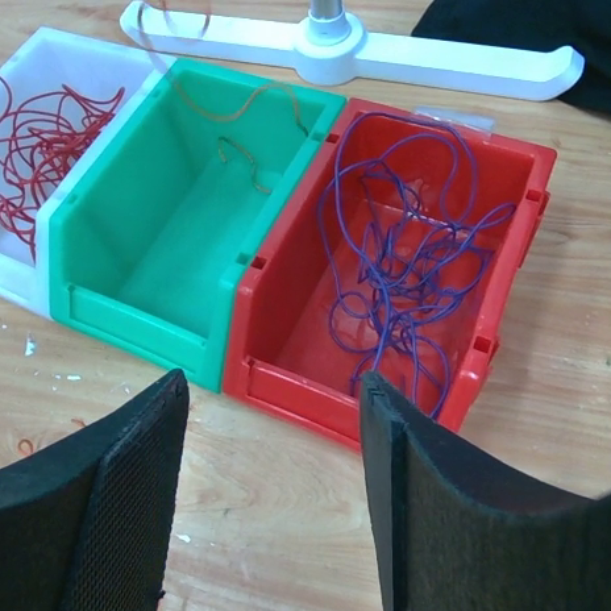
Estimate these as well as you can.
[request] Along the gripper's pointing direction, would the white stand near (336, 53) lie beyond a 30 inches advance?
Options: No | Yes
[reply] No
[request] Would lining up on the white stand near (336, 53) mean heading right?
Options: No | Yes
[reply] Yes
